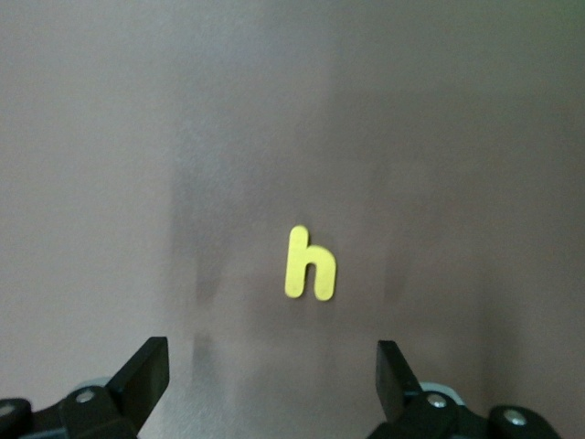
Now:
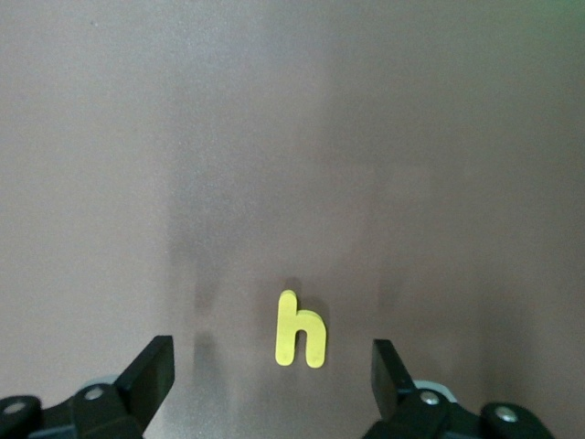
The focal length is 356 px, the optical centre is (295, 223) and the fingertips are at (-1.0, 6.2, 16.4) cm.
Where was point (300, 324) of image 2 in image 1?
[310, 256]
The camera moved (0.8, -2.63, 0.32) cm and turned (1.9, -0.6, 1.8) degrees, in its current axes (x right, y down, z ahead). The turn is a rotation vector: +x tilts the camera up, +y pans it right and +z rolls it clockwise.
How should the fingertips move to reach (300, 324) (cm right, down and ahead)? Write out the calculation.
Same point in image 1: (310, 256)
Lens distortion: small
Without the rotation = (310, 256) rotated by (-1.9, 0.6, -1.8) degrees = (315, 267)
Shift in y = 267 - 324 = -57 px
Pixels from centre = 267 - 223 = 44 px
Depth = (focal length * move down - pixels from centre * move ahead) / shift = (356 * (-2.63) - 44 * 0.32) / (-57) = (-936.28 - 14.08) / (-57) = -950.36 / (-57) = 16.7 cm
Right of the camera = (x - centre x) * depth / focal length = (300 - 295) * 16.7 / 356 = 0.2 cm
Down from the camera = (y - centre y) * depth / focal length = (324 - 223) * 16.7 / 356 = 4.7 cm
From the fingertips = (right, down, depth) - fingertips = (0.2, 4.7, 16.7) - (-1.0, 6.2, 16.4) = (1.2, -1.5, 0.3) cm
Between the fingers? maybe
